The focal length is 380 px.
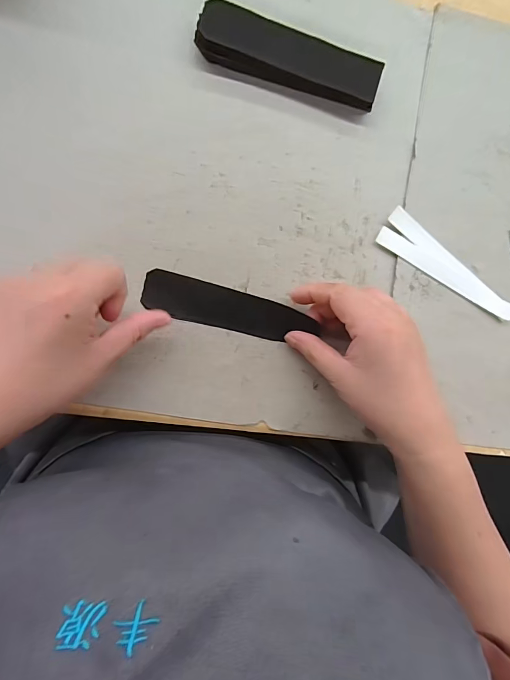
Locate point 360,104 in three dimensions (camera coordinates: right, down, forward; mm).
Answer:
(86, -191, 313)

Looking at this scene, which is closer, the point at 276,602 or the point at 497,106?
the point at 276,602

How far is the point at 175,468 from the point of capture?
228mm

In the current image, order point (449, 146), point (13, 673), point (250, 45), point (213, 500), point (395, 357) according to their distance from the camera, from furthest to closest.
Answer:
1. point (449, 146)
2. point (250, 45)
3. point (395, 357)
4. point (213, 500)
5. point (13, 673)

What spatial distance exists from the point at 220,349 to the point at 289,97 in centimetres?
20.8

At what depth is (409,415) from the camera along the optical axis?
9.75 inches

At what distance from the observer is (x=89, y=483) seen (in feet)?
0.695

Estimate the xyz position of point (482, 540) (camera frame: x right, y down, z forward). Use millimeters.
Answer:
(163, 144, 269)

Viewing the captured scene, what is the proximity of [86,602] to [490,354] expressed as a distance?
1.136 feet

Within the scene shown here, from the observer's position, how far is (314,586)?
0.618 ft

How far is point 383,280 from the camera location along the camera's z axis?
1.066 ft

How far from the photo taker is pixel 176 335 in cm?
30.1

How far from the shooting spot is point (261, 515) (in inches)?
8.16

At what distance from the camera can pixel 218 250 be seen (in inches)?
12.07

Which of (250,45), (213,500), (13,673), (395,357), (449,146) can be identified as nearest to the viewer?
(13,673)

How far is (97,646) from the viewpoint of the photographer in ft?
0.479

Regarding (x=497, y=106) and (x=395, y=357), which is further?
(x=497, y=106)

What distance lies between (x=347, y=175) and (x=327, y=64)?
0.082m

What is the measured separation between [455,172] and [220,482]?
1.046ft

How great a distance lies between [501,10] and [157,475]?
0.460 meters

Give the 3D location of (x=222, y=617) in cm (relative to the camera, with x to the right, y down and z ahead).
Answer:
(-1.5, 12.4, 16.9)

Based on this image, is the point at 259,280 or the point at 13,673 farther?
the point at 259,280

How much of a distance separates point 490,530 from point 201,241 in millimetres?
311
